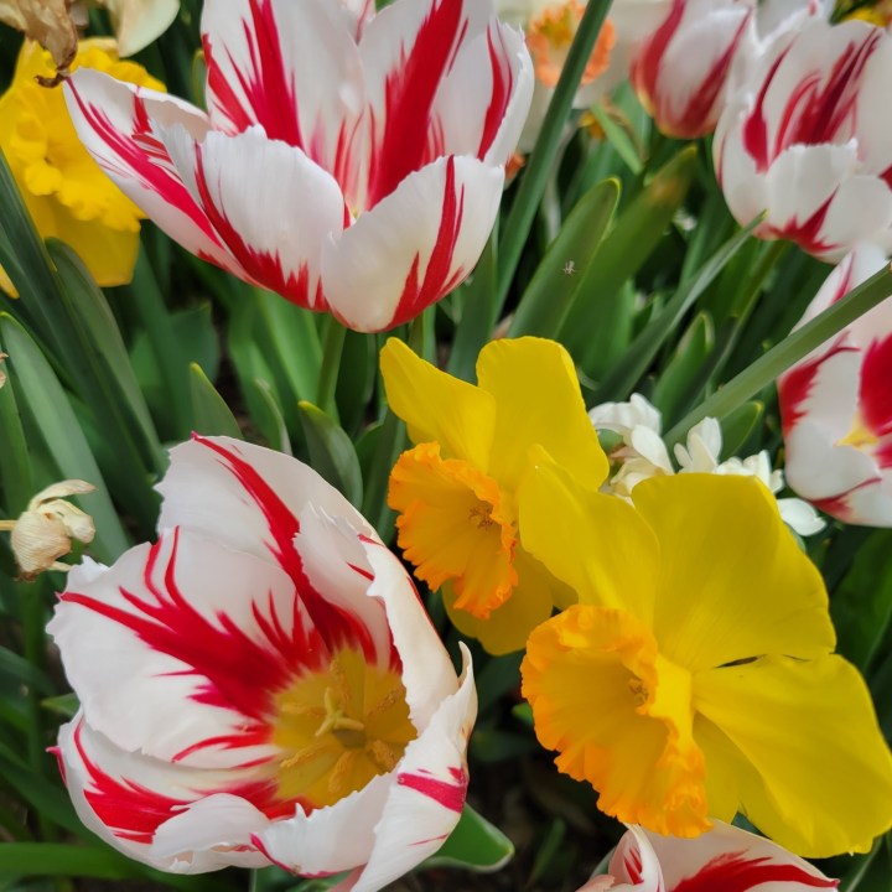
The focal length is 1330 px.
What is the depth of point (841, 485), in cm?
30.3
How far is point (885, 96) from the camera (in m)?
0.347
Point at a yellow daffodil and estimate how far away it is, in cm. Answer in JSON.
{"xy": [699, 665], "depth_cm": 26.1}
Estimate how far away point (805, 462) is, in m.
0.308
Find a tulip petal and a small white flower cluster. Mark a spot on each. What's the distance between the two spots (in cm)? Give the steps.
Tulip petal: at (185, 648), depth ≈ 28.5 cm
Small white flower cluster: at (688, 456), depth ≈ 27.8 cm
Gap in the image plane ≈ 11.4 cm
Depth gap = 28.5 − 27.8 = 0.7 cm
Distance = √(gap in the image plane² + depth gap²) = √(11.4² + 0.7²) = 11.4 cm
